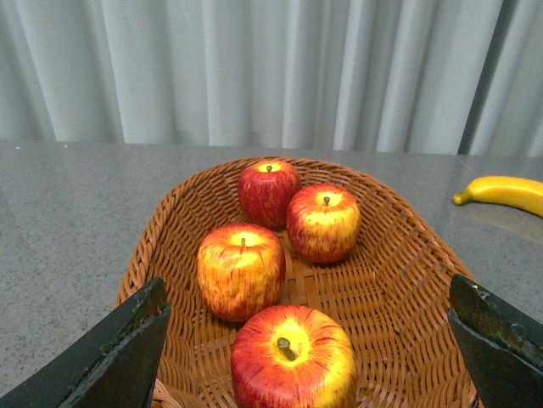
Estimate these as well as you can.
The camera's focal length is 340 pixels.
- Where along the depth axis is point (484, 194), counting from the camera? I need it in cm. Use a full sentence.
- Measured from the camera, point (484, 194) is 46.6cm away.
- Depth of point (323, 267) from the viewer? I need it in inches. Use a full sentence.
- Seen from the camera, point (323, 267) lies at a depth of 12.9in.
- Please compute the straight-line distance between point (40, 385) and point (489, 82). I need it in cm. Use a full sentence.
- The distance separating point (40, 385) and point (489, 82) is roughly 73.7cm.
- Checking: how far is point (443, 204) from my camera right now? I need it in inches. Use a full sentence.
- Seen from the camera, point (443, 204) lies at a depth of 18.6in.
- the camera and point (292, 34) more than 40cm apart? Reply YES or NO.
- YES
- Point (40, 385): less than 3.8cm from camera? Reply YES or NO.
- NO
